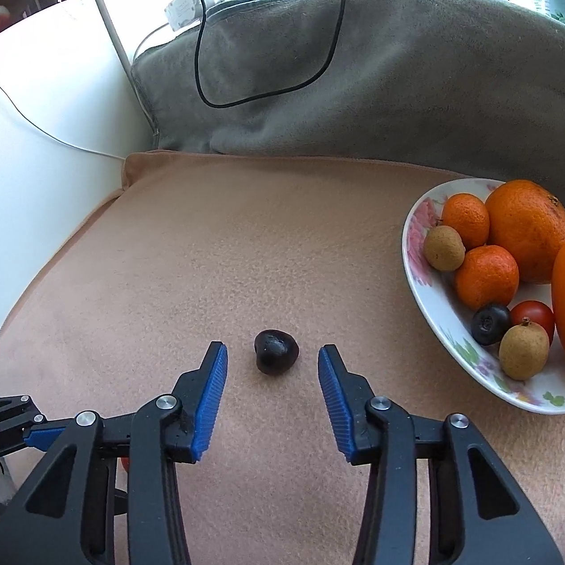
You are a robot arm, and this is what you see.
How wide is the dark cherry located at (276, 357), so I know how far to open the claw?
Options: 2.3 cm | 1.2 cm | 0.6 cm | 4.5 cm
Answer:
2.3 cm
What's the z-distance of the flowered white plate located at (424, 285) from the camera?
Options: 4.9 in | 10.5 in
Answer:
4.9 in
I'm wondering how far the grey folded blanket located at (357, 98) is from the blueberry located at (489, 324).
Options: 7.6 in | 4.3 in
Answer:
7.6 in
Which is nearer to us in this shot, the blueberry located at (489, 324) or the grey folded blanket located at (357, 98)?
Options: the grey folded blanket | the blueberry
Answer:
the blueberry
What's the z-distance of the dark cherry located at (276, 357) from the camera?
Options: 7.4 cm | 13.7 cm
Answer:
13.7 cm
